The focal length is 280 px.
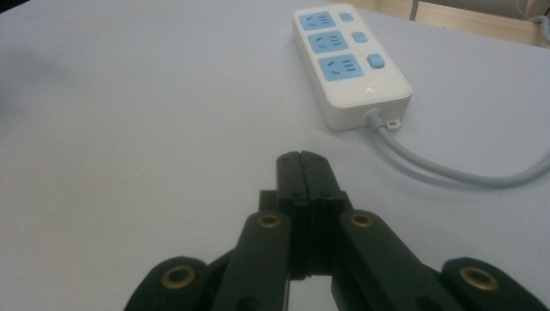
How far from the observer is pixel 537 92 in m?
0.26

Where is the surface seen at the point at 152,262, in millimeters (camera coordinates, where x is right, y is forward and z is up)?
(-81, 188, -71)

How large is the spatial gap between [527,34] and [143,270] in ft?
1.59

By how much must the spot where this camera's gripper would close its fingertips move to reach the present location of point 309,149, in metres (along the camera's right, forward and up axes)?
(0.020, 0.122, 0.014)

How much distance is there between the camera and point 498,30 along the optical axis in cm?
35.4

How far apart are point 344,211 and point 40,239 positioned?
232 mm

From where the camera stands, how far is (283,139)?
9.61 inches

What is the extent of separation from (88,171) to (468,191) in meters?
0.30

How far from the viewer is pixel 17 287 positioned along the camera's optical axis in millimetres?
184

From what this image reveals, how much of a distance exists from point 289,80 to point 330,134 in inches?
3.20

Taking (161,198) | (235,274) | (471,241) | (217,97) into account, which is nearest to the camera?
(235,274)

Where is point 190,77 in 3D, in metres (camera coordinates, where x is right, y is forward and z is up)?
(-0.091, 0.305, 0.086)

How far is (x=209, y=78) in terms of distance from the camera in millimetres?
302

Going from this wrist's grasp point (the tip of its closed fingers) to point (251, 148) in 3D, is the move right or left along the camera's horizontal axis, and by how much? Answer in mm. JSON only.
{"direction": "left", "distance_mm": 29}

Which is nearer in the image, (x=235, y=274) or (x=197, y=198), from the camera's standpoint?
(x=235, y=274)

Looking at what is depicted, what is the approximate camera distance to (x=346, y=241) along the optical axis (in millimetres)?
67

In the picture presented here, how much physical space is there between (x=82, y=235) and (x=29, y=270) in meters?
0.04

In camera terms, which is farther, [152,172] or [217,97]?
[217,97]

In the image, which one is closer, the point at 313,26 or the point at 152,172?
the point at 152,172

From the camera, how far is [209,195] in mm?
216

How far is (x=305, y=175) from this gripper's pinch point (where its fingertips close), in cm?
1.6

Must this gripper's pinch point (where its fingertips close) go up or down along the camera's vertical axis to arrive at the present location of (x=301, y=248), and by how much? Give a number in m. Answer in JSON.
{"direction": "down", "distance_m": 0.018}

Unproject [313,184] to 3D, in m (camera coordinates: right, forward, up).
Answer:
(0.013, 0.090, -0.009)

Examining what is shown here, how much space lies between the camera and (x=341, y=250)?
0.07 m

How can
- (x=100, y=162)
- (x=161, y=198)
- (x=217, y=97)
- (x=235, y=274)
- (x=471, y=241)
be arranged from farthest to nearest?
(x=217, y=97)
(x=100, y=162)
(x=161, y=198)
(x=471, y=241)
(x=235, y=274)

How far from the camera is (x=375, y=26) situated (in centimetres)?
33.9

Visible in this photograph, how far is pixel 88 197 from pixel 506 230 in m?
0.30
